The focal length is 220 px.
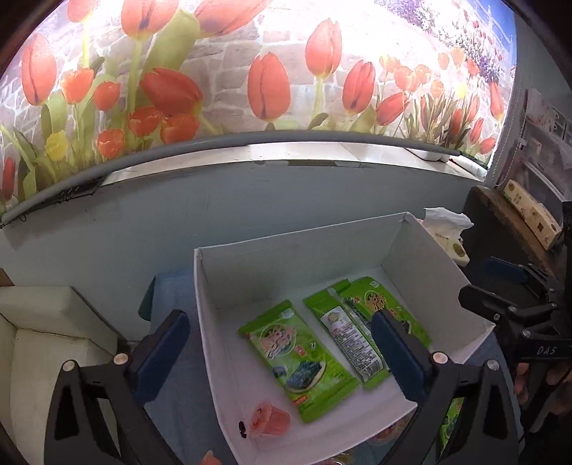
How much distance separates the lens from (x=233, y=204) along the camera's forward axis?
379mm

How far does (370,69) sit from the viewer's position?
24.0 cm

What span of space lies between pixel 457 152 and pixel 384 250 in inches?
16.56

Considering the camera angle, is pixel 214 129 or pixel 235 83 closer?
pixel 235 83

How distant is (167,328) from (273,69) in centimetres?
30.6

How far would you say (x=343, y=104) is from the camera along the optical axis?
11.08 inches

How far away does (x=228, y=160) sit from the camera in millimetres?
335

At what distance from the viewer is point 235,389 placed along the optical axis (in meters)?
0.206

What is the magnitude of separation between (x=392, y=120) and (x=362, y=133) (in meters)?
0.074

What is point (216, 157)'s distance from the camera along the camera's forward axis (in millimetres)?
341

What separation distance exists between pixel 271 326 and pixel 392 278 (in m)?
0.218

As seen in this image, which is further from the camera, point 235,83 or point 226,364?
point 235,83

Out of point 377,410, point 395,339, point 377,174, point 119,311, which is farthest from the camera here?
point 119,311

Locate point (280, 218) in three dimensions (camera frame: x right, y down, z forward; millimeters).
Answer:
(-2, -56, 422)

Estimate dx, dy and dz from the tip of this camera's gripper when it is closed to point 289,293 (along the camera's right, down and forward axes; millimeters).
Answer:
(11, 31, 175)

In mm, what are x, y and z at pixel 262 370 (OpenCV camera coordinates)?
(-23, 146, 232)

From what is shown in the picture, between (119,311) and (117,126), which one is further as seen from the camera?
(119,311)

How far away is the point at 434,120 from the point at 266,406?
1.916ft

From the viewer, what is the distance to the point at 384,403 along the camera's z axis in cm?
20.0

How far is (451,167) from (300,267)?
1.945ft

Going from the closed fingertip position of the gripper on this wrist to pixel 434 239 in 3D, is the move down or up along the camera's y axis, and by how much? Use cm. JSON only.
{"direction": "up", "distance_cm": 4.5}

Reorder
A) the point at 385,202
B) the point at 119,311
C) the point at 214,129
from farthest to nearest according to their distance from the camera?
1. the point at 119,311
2. the point at 385,202
3. the point at 214,129

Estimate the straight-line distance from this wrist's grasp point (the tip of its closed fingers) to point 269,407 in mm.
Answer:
136

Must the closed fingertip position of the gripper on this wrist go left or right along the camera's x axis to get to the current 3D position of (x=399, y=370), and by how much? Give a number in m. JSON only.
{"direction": "right", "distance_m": 0.050}

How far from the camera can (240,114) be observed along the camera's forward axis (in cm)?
25.8

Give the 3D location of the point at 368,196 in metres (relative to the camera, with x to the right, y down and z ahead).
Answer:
(0.182, -0.107, 0.432)

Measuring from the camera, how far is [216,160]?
1.087 feet
